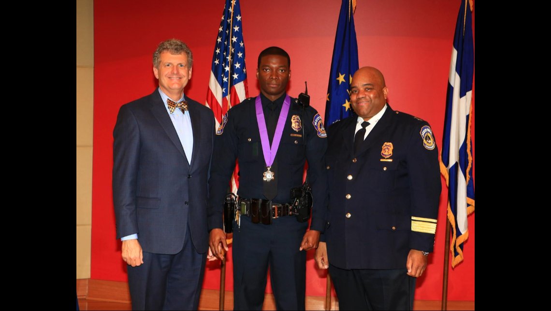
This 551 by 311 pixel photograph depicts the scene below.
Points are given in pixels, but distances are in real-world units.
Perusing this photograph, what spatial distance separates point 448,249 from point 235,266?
2206 millimetres

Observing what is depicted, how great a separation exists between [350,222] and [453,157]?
169cm

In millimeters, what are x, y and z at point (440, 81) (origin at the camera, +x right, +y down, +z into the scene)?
(1703, -763, 4172)

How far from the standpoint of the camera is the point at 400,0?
4176mm

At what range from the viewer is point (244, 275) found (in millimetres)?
2805

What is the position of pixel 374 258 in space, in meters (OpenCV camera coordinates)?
(0.63, 0.66, 2.58)

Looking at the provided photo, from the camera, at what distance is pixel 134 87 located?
4441mm

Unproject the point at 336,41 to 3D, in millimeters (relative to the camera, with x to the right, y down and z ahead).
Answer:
(585, -1084, 3855)

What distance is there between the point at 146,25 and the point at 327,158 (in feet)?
9.04

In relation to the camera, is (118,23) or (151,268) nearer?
(151,268)

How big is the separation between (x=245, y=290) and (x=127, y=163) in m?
1.19

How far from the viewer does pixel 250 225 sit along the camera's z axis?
2820 mm

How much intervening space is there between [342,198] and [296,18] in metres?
2.33

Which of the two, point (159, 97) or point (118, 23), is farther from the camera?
point (118, 23)

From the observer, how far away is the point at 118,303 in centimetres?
452

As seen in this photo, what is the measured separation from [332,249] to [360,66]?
2222 millimetres

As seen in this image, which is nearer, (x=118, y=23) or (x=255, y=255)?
(x=255, y=255)

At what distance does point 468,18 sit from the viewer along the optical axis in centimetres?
376

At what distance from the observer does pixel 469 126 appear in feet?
12.4

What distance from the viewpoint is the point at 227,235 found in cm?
361

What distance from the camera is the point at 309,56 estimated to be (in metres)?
4.25
